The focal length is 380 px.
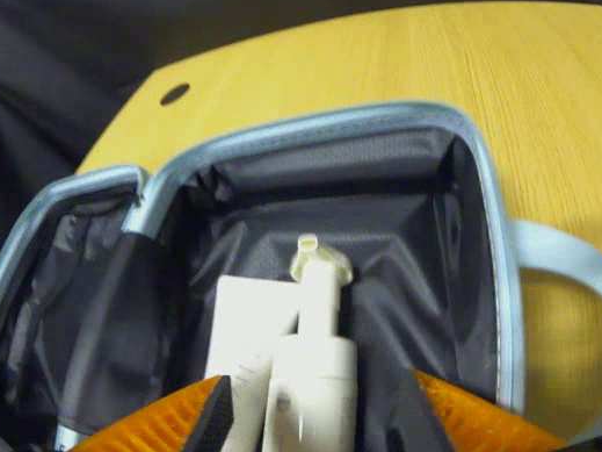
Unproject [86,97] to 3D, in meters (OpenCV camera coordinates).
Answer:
(-0.457, -0.310, 0.649)

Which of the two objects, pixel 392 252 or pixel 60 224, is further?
pixel 60 224

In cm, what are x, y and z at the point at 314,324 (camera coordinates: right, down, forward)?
(0.7, 5.5, 17.8)

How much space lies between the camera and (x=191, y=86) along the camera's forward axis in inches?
20.41

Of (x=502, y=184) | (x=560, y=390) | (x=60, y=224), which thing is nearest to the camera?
(x=560, y=390)

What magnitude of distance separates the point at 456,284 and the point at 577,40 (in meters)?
0.411

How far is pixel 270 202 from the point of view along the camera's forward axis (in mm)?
276

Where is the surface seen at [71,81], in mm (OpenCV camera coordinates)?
(-485, -343, 616)

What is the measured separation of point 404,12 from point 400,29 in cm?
7.3

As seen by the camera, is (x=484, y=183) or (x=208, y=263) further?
(x=208, y=263)

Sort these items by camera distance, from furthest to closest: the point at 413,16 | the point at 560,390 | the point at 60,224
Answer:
the point at 413,16
the point at 60,224
the point at 560,390

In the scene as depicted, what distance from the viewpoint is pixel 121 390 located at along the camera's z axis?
18.0 cm

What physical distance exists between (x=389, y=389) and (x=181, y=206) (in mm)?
195

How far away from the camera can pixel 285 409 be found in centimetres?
14.9

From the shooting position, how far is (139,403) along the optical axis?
18.2cm

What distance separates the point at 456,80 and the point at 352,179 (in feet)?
0.662

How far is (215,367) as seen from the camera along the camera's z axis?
0.181 m

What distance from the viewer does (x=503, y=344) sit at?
0.114 m

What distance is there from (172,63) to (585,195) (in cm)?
67.4

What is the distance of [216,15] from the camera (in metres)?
0.507

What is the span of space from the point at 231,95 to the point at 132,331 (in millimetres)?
364

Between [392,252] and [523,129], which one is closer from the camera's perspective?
[392,252]

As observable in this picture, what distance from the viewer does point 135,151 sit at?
0.459 m
